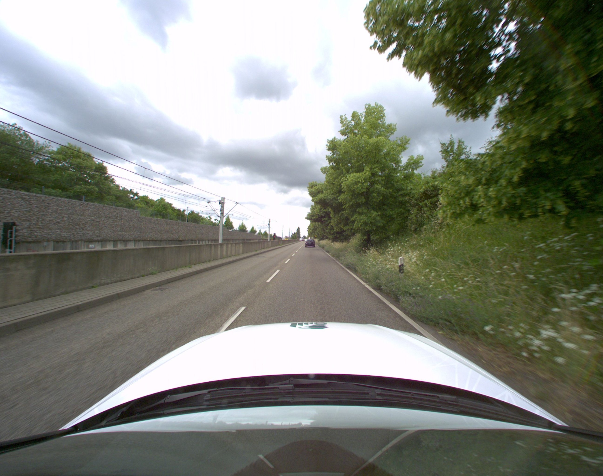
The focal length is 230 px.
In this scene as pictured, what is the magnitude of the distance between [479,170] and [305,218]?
26.7m

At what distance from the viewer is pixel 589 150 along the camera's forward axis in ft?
11.0

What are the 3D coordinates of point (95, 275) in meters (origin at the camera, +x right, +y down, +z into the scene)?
(-5.82, 1.07, 6.26)

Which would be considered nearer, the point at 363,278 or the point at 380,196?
the point at 363,278

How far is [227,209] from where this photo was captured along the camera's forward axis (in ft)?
108

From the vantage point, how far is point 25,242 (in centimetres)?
1175

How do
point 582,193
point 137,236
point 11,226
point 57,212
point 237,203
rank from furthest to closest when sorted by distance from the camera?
point 237,203
point 137,236
point 57,212
point 11,226
point 582,193

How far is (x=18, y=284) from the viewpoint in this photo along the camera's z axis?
4585 mm

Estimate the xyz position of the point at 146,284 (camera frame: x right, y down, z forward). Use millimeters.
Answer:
(-4892, 1439, 6931)

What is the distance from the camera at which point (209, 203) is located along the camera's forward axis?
1083 inches

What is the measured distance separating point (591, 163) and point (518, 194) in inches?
56.9

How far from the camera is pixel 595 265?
13.5ft

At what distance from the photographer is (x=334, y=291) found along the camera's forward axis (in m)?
6.53

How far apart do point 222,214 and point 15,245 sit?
1682 centimetres

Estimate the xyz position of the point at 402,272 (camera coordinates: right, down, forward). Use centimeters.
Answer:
(266, 96, 622)

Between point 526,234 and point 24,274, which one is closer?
point 24,274

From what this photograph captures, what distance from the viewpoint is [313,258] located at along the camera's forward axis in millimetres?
17638

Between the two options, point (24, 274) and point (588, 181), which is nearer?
point (588, 181)

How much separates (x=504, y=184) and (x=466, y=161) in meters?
0.73

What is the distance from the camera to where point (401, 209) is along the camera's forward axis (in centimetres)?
1461

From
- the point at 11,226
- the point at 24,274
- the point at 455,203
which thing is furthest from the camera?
the point at 11,226

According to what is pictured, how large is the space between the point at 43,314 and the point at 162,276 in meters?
4.10

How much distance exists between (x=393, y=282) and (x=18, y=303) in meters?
7.99
